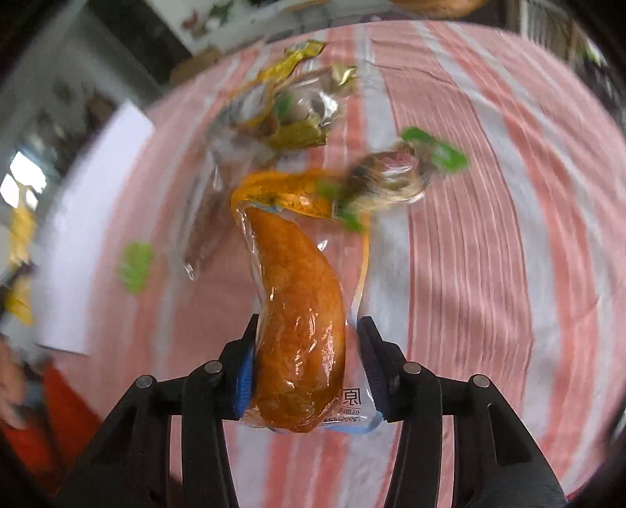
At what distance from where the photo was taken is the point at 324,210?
14.1 cm

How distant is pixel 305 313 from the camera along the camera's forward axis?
0.300 ft

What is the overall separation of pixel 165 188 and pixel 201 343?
21.5 centimetres

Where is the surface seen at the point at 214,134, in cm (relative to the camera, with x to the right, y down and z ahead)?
(-9.5, -12.3, 20.3)

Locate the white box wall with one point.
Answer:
(90,219)

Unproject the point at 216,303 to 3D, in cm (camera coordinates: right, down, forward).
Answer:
(-7.2, 3.5, 17.6)

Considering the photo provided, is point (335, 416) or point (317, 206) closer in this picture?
point (335, 416)

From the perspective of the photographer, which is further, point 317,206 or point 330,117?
point 330,117

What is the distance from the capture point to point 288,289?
0.317 feet

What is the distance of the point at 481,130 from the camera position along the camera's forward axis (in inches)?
5.75

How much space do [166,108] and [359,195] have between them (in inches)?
22.38

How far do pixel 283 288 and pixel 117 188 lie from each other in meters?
0.450

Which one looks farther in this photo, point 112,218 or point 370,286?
point 112,218

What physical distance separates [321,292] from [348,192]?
6.6 cm

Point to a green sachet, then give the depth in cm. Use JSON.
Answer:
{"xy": [135, 266], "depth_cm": 23.9}

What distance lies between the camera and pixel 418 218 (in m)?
0.144

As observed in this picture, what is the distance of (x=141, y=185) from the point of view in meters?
0.306

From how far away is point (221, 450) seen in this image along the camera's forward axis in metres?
0.040

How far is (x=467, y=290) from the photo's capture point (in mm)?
119
